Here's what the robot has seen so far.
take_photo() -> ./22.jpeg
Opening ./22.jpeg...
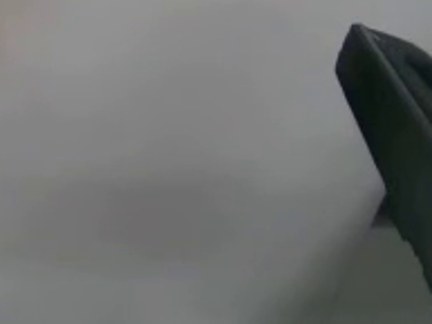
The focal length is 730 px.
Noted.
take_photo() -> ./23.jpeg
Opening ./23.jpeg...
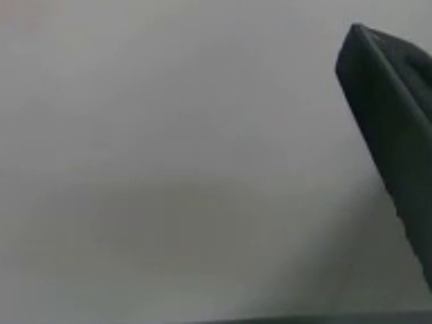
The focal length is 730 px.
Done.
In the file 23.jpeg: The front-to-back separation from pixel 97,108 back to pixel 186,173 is 3.5 in.
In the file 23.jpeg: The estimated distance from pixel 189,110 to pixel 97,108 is 3.0 in.
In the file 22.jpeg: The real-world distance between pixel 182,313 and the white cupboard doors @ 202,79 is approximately 13.9 in.
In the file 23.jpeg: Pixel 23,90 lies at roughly 21.1 in from the camera.
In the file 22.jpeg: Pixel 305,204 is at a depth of 28.9 in.
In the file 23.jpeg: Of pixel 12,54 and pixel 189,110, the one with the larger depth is pixel 189,110.
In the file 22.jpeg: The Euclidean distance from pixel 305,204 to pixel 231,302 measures 6.7 in.
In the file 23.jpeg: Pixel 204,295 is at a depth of 32.4 in.
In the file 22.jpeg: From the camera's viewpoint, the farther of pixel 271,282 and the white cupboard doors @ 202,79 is pixel 271,282.
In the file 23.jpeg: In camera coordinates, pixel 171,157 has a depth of 25.1 in.
